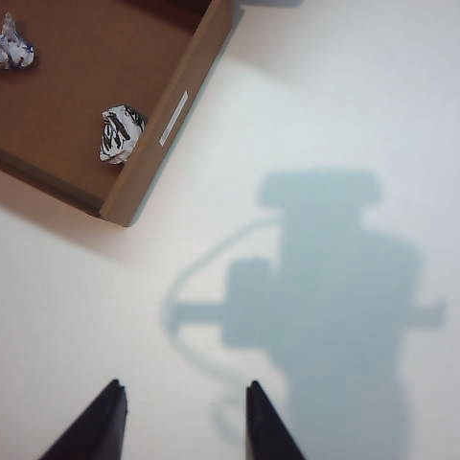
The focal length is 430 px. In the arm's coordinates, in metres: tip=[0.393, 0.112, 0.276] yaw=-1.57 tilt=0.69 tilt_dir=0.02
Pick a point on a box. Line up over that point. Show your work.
Box: pixel (143, 55)
Where the gripper would land: (225, 319)
Offset right in the picture ≈ -0.071 m
Offset up in the picture ≈ 0.210 m
Picture right, in the arm's axes = (cos(yaw), sin(yaw)) = (cos(-1.57), sin(-1.57)) = (0.001, -1.000)
Picture up, in the arm's axes = (-sin(yaw), cos(yaw)) = (1.000, 0.001)
Move = offset right × picture right + offset up × picture up = -0.071 × (0.001, -1.000) + 0.210 × (1.000, 0.001) = (0.210, 0.071) m
New position = tip + move = (0.393, 0.112) + (0.210, 0.071) = (0.603, 0.183) m
Distance to move = √(0.210² + 0.071²) = 0.222 m
Already lined up (within 0.02 m)? 0.222 ≥ 0.02, so no
